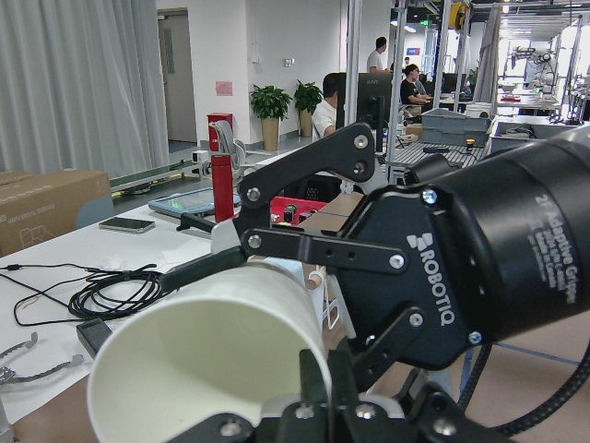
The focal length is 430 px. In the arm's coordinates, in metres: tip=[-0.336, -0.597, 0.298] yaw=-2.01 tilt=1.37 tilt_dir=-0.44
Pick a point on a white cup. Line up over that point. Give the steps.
White cup: at (214, 350)
Going straight down, the gripper lands: below the image
Offset right in the image ≈ -0.054 m
Offset up in the image ≈ 0.043 m
Image right, in the arm's axes = (cos(yaw), sin(yaw)) = (cos(-2.01), sin(-2.01)) = (-0.425, -0.905)
Image up, in the arm's axes = (-sin(yaw), cos(yaw)) = (0.905, -0.425)
Move = offset right × image right + offset up × image up = -0.054 × (-0.425, -0.905) + 0.043 × (0.905, -0.425) = (0.062, 0.031) m
Target = tip + move = (-0.336, -0.597) + (0.062, 0.031) = (-0.274, -0.566) m
Length of the move = √(0.062² + 0.031²) = 0.069 m
Lined up before the move (within 0.02 m)? 0.069 ≥ 0.02, so no
